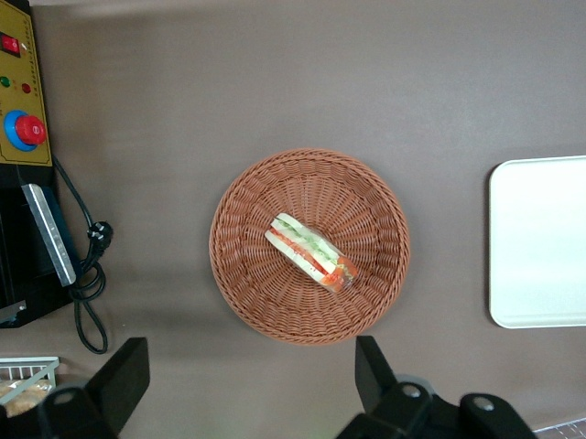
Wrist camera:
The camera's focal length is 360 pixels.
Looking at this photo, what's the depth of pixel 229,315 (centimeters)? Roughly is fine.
Estimated at 60 centimeters.
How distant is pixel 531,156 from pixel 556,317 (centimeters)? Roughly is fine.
They're about 26 centimeters apart.
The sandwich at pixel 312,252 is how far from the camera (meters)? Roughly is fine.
0.47 meters from the camera.
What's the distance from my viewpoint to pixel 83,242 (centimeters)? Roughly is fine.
It's roughly 60 centimeters from the lens.
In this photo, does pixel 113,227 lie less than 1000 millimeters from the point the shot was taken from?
yes
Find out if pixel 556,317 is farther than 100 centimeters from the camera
no
